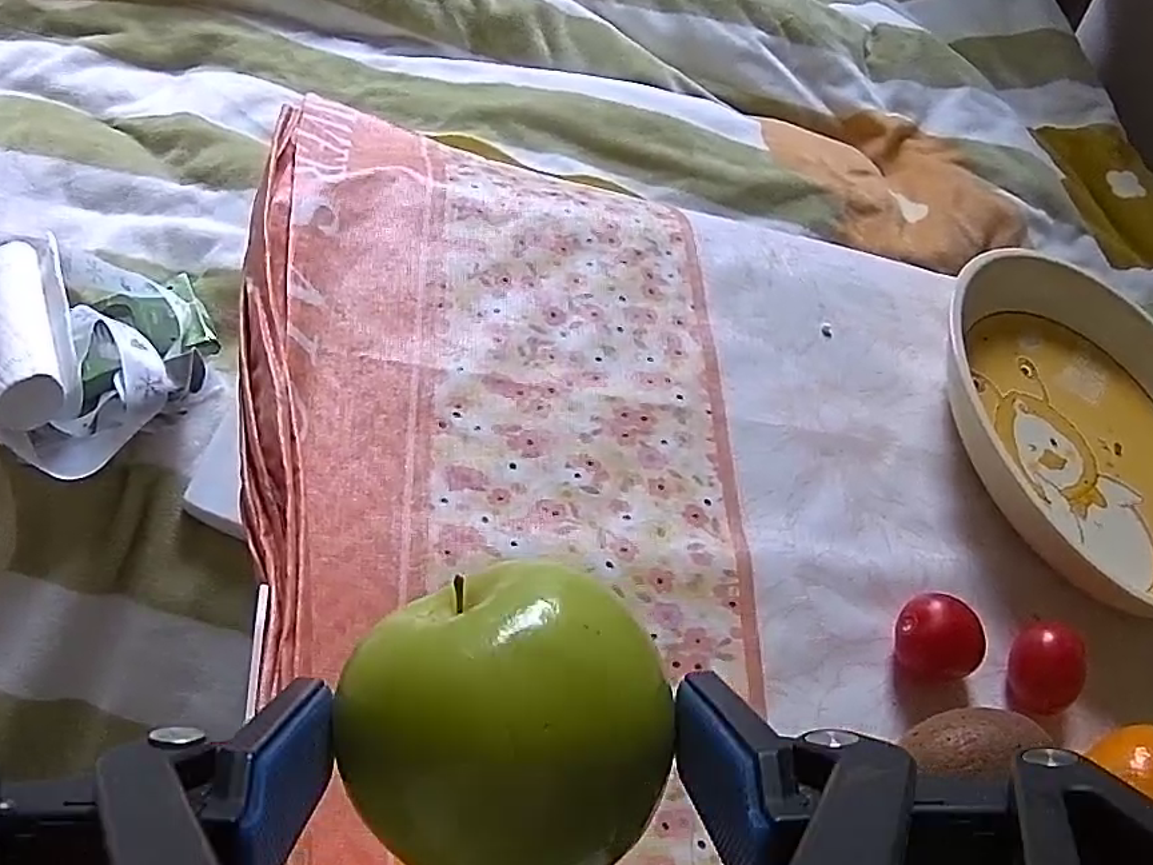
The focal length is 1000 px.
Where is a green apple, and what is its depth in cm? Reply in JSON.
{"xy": [503, 717], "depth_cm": 12.9}
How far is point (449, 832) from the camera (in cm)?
13.3
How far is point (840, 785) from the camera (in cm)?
9.3
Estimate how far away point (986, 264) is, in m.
0.41
